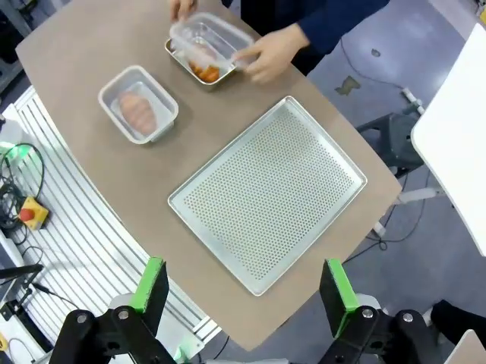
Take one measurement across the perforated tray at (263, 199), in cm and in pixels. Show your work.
Actual span ≈ 30.6 cm
Edges: (227, 146), (314, 241)
Apparent span = √((314 − 227)² + (241 − 146)²) = 129 px
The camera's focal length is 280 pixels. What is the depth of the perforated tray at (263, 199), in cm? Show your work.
Distance from the camera = focal length × actual span / apparent span = 280 × 30.6 / 129 = 66.4 cm
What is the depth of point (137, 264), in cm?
71.5
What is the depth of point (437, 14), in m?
2.108
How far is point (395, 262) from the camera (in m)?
1.571
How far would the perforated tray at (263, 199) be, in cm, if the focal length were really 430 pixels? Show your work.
Distance from the camera = focal length × actual span / apparent span = 430 × 30.6 / 129 = 102.0 cm
